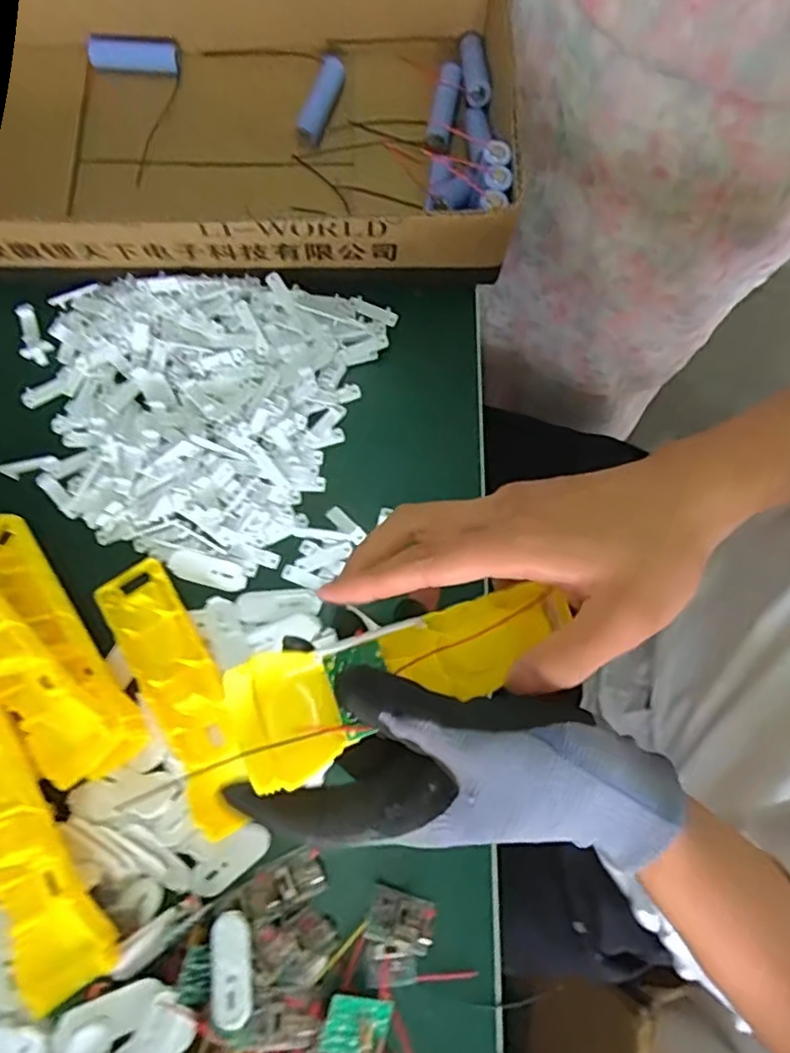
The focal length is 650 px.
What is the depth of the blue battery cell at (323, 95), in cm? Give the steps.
Edge pixels: (339, 57), (303, 144)
Real size ~ 7.0 cm
Size in pixels = sqrt((339 - 303)**2 + (144 - 57)**2) = 94 px
Distance from the camera = focal length * real size / size in pixels = 650 * 7.0 / 94 = 48.4 cm
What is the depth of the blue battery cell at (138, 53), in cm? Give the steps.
Edge pixels: (87, 54), (179, 58)
Real size ~ 6.9 cm
Size in pixels = sqrt((179 - 87)**2 + (58 - 54)**2) = 92 px
Distance from the camera = focal length * real size / size in pixels = 650 * 6.9 / 92 = 48.8 cm
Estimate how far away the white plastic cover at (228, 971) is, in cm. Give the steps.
Edge pixels: (230, 910), (232, 1032)
Real size ~ 6.4 cm
Size in pixels = sqrt((232 - 230)**2 + (1032 - 910)**2) = 122 px
Distance from the camera = focal length * real size / size in pixels = 650 * 6.4 / 122 = 34.1 cm
